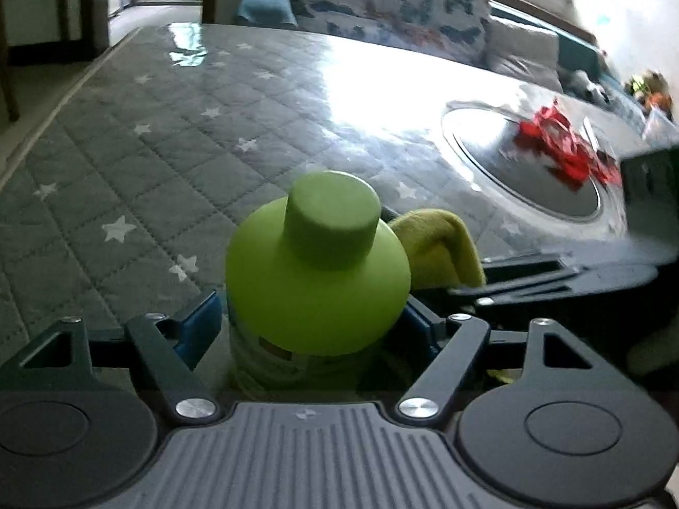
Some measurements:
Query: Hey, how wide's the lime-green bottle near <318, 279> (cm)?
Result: Roughly 5.5 centimetres
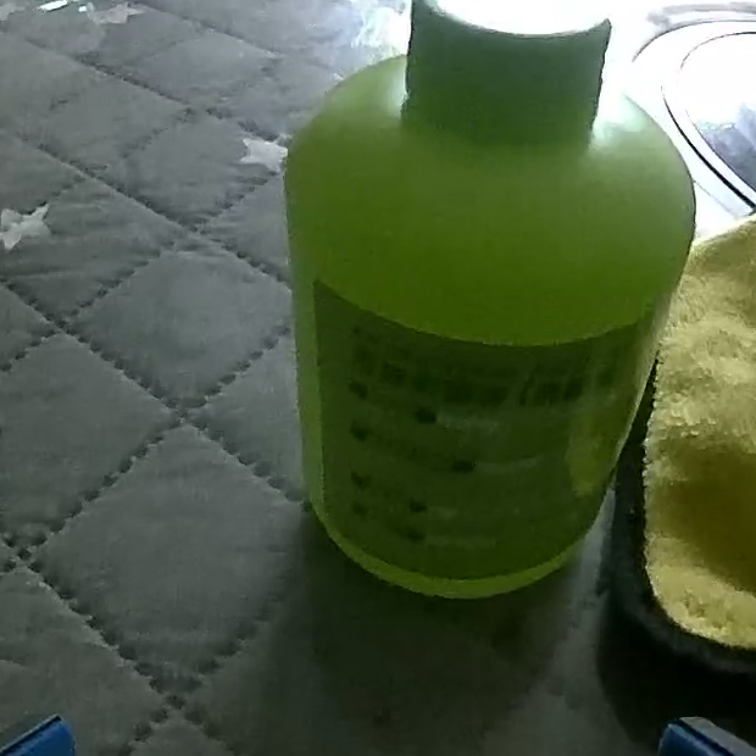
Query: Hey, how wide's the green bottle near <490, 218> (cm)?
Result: Roughly 5.8 centimetres
